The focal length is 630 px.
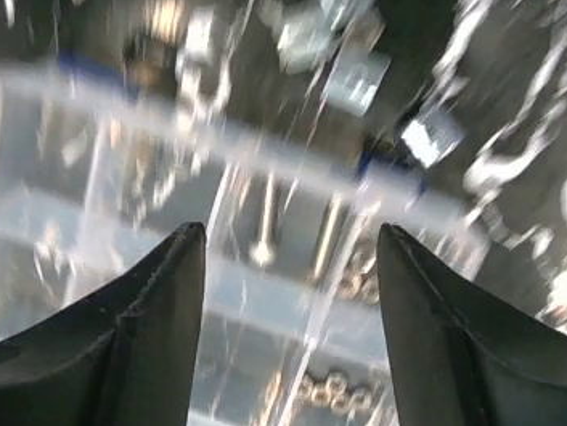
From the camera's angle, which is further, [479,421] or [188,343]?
[188,343]

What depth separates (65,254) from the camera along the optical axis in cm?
28.7

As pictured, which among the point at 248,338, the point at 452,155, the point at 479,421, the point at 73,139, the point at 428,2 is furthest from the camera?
the point at 248,338

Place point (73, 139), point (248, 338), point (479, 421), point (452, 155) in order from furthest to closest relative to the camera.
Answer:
point (248, 338)
point (73, 139)
point (452, 155)
point (479, 421)

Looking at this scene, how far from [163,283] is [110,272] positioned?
0.606 feet

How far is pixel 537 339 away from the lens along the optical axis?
82mm

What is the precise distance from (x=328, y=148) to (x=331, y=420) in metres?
0.140

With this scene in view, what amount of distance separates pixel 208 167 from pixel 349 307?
9.0cm

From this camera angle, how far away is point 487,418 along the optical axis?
0.068m

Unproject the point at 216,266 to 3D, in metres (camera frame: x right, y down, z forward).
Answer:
(-0.031, 0.024, 0.291)

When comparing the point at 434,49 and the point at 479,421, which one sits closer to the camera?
the point at 479,421

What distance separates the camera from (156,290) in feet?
0.342

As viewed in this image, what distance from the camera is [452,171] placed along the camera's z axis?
0.856 ft

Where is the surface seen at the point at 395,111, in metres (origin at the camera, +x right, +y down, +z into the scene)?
(0.046, -0.042, 0.255)

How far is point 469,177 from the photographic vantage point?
26.1 cm

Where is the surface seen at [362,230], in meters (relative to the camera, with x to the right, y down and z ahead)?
(0.034, 0.007, 0.273)

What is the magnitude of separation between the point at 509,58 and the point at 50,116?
19.8cm

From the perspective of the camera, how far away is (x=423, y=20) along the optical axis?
23.8cm

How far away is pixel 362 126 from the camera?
0.260m

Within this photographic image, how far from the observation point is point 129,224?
11.64 inches

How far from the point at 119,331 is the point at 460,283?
0.055m

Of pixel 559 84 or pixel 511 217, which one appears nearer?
pixel 559 84

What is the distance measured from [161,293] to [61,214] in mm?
195
